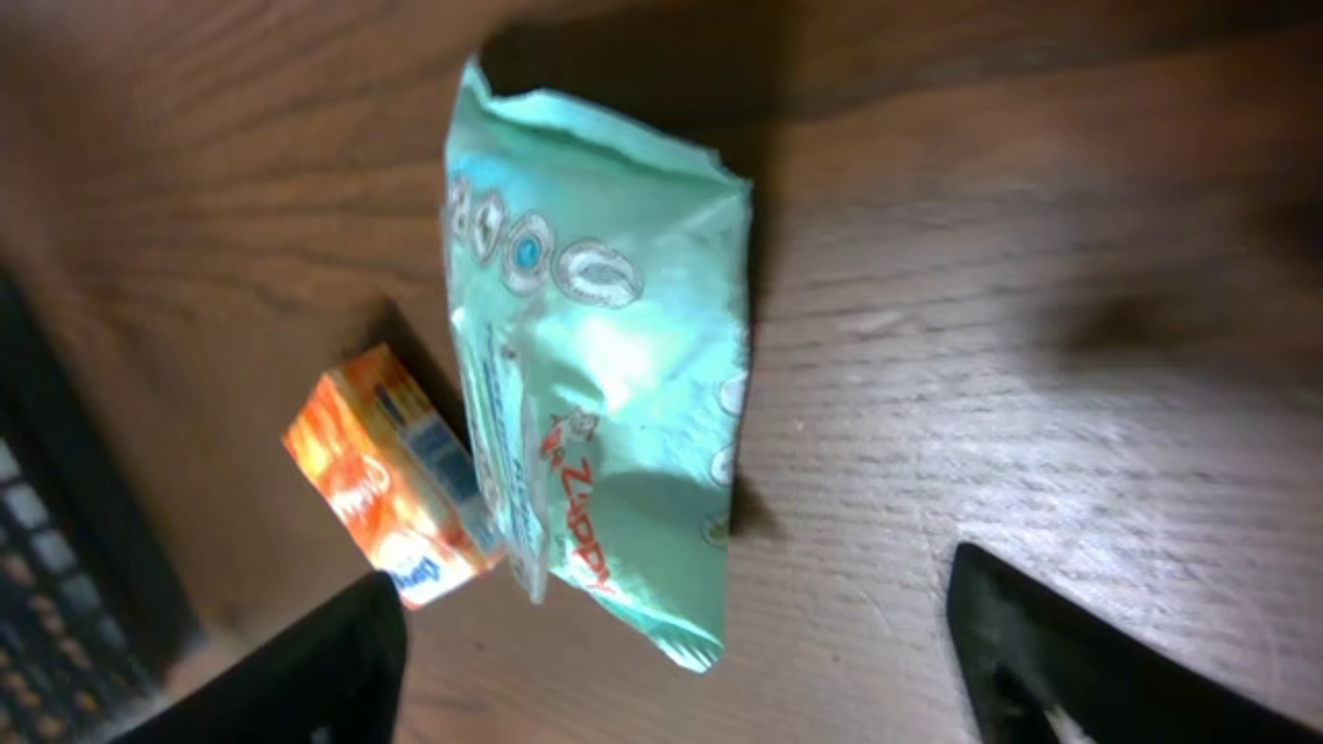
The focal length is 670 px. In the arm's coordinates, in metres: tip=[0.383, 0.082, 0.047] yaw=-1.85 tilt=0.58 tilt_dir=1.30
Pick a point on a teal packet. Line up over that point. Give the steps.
Teal packet: at (594, 218)
Where the gripper would land: (814, 435)
Error right in the picture ~ -0.032 m
Error up in the picture ~ 0.046 m
Picture right, in the arm's axes = (cos(yaw), sin(yaw)) = (cos(-1.85), sin(-1.85)) = (-0.276, -0.961)
Picture up, in the arm's axes = (-sin(yaw), cos(yaw)) = (0.961, -0.276)
Move = error right * picture right + error up * picture up = -0.032 * (-0.276, -0.961) + 0.046 * (0.961, -0.276) = (0.053, 0.018) m
Goal = tip + move = (0.383, 0.082) + (0.053, 0.018) = (0.436, 0.100) m
Length of the move = sqrt(0.053**2 + 0.018**2) = 0.056 m
Lined up before the move (within 0.02 m)? 0.056 >= 0.02, so no
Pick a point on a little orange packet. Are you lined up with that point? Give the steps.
Little orange packet: at (379, 453)
Where the gripper would land: (814, 435)
Error right in the picture ~ -0.119 m
Error up in the picture ~ -0.033 m
Picture right, in the arm's axes = (cos(yaw), sin(yaw)) = (cos(-1.85), sin(-1.85)) = (-0.276, -0.961)
Picture up, in the arm's axes = (-sin(yaw), cos(yaw)) = (0.961, -0.276)
Move = error right * picture right + error up * picture up = -0.119 * (-0.276, -0.961) + (-0.033) * (0.961, -0.276) = (0.001, 0.123) m
Goal = tip + move = (0.383, 0.082) + (0.001, 0.123) = (0.384, 0.205) m
Length of the move = sqrt(0.001**2 + 0.123**2) = 0.123 m
Lined up (within 0.02 m)? 0.123 >= 0.02, so no
